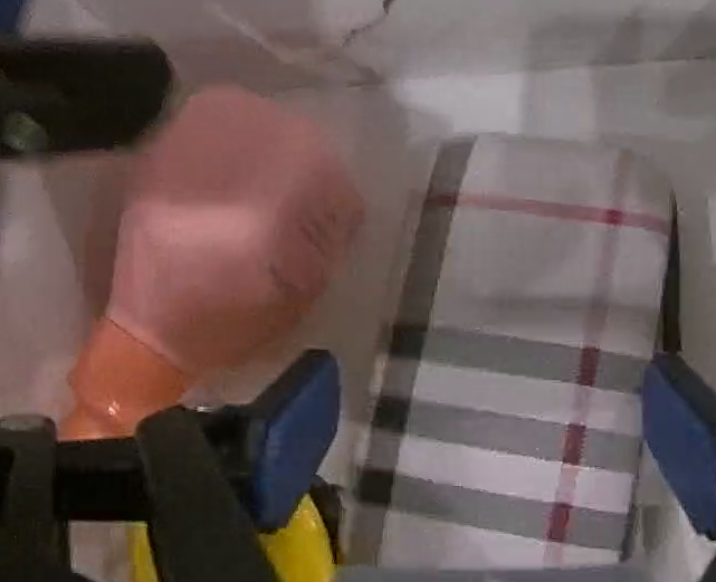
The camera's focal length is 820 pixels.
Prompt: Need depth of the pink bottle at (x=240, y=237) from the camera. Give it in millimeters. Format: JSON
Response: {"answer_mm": 182}

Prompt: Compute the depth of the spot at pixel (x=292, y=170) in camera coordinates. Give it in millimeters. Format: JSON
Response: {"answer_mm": 188}

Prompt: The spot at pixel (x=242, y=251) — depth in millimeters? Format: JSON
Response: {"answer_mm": 183}

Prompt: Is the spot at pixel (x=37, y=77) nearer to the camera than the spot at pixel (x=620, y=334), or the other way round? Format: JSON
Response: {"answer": "spot at pixel (x=37, y=77)"}

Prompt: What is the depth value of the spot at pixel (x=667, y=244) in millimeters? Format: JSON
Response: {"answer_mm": 163}

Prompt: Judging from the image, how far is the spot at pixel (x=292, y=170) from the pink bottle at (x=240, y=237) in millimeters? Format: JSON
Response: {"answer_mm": 20}

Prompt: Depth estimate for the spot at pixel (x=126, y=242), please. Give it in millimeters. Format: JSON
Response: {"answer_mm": 186}

